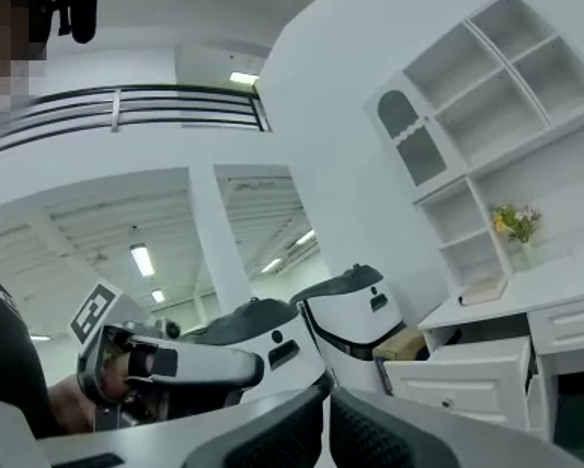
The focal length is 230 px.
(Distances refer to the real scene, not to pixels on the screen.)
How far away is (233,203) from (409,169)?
102.09 inches

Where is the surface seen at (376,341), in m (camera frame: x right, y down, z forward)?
(0.463, 0.593, 1.108)

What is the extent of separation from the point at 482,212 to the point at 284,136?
7.257 feet

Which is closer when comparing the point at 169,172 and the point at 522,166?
the point at 522,166

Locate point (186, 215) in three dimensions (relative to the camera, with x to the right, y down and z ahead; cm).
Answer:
(-144.7, -28.3, 307.8)

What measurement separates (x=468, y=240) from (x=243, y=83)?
412.1 cm

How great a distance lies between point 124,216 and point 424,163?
3095 mm

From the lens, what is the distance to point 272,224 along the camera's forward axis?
14.350 feet

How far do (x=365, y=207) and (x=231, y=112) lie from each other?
2178 mm

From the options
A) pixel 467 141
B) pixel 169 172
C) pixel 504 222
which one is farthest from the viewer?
pixel 169 172

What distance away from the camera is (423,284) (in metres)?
1.34

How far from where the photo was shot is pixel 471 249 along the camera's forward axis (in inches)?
41.17

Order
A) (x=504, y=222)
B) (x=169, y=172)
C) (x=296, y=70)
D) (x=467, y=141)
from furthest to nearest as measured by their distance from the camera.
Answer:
(x=296, y=70), (x=169, y=172), (x=467, y=141), (x=504, y=222)

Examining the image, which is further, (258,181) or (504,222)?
(258,181)

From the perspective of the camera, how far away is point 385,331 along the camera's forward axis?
3.855 ft

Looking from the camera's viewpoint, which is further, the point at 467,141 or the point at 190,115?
the point at 190,115

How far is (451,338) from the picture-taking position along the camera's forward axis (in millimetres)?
812

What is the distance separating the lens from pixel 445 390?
420 mm

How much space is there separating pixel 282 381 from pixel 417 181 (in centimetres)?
114.1

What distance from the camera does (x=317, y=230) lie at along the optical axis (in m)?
2.25

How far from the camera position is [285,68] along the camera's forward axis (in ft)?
7.89

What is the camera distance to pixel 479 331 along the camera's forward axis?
2.677 feet

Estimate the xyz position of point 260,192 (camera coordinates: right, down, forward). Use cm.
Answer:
(-45.2, -59.3, 328.8)
